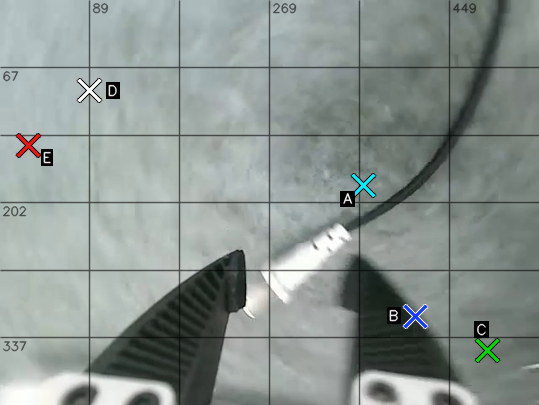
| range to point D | 180 mm |
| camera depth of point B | 100 mm |
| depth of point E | 186 mm |
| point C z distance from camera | 167 mm |
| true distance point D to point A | 135 mm |
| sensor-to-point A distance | 166 mm |
